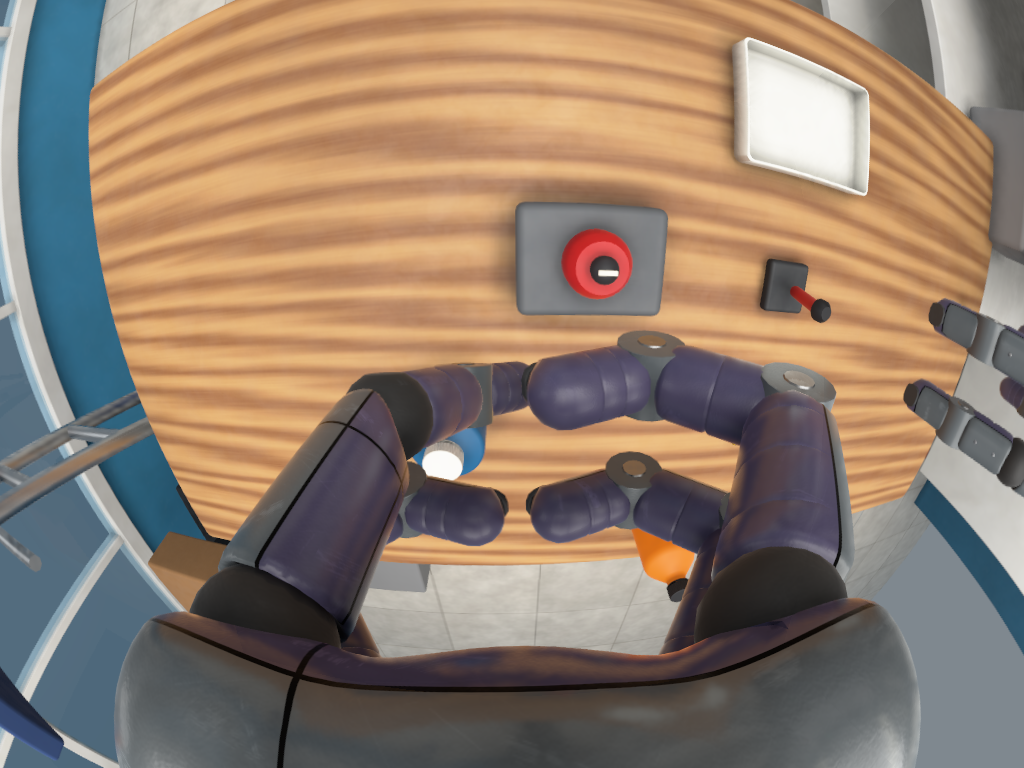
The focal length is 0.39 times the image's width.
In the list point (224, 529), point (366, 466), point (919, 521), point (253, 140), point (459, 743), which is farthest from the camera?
point (919, 521)

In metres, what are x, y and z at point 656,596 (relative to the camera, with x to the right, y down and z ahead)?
(0.926, 1.361, 2.180)

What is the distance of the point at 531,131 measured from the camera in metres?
0.365

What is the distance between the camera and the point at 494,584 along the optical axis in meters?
2.043

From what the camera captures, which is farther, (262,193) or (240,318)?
(240,318)

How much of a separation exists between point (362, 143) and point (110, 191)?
1.529ft

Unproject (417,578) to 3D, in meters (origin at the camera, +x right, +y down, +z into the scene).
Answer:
(-0.427, 0.880, 1.616)

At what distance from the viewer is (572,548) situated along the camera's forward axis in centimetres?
65.6

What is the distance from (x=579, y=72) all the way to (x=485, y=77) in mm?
101

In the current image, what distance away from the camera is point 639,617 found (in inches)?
90.63

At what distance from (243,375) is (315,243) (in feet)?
0.773

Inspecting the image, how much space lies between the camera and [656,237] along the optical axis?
1.221ft

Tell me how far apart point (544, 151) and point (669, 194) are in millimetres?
150

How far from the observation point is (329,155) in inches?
14.43

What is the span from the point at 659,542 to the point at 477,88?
24.20 inches

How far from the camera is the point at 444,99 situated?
34.5cm

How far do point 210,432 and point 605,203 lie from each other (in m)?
0.693

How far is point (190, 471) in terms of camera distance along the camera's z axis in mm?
581

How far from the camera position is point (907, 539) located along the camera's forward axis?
7.649 feet

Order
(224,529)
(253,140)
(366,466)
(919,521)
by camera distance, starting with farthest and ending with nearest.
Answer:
(919,521), (224,529), (253,140), (366,466)

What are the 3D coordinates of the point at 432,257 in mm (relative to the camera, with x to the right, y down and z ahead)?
(-90, -143, 428)

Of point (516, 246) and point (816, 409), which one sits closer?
point (816, 409)

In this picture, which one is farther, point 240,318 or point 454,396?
point 240,318
